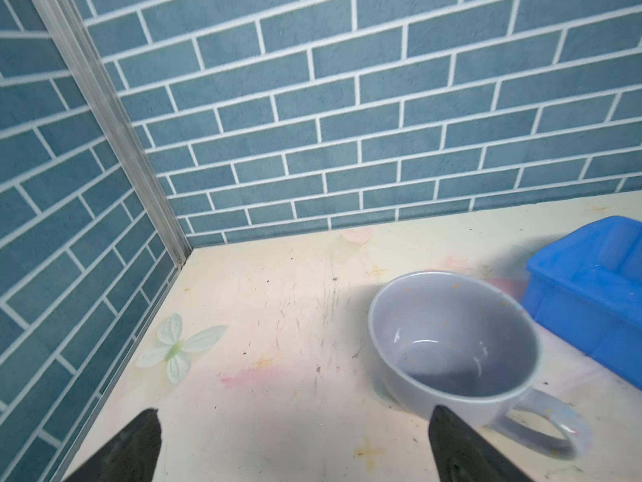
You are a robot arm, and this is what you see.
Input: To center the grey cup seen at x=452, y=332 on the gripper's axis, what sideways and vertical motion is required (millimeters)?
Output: right by 157 millimeters and down by 96 millimeters
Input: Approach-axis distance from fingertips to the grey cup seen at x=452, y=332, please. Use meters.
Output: 0.142 meters
